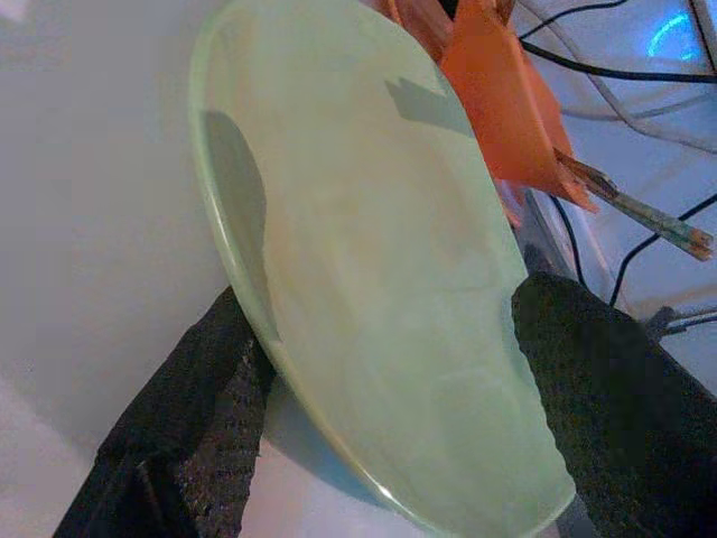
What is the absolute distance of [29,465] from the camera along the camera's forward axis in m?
0.075

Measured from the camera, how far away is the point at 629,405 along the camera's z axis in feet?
0.208

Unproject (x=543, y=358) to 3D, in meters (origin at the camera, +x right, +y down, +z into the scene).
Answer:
(0.035, 0.018, 0.088)

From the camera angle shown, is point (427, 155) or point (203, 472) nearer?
point (203, 472)

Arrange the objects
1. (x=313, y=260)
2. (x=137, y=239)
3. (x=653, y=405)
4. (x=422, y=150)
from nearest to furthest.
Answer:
1. (x=653, y=405)
2. (x=137, y=239)
3. (x=313, y=260)
4. (x=422, y=150)

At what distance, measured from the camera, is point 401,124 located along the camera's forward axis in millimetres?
217

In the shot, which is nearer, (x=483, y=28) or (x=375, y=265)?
(x=375, y=265)

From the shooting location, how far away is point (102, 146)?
0.105 m

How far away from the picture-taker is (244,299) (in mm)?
79

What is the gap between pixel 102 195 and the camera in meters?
0.100

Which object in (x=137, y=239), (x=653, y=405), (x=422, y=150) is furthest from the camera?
(x=422, y=150)

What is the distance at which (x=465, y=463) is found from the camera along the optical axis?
0.136 m

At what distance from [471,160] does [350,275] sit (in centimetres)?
15.2

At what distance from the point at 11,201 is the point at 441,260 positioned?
152 mm

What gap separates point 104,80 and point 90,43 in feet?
0.034

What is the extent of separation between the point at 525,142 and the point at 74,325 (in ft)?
0.859

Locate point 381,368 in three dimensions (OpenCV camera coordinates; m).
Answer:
(0.005, 0.029, 0.131)

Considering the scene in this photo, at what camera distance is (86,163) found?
0.330 ft

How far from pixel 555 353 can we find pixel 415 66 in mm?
190

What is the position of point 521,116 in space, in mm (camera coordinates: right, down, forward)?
(94, -90, 266)

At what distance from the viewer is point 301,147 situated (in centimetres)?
14.3

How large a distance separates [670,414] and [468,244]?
0.174m

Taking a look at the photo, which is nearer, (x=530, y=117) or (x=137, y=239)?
(x=137, y=239)
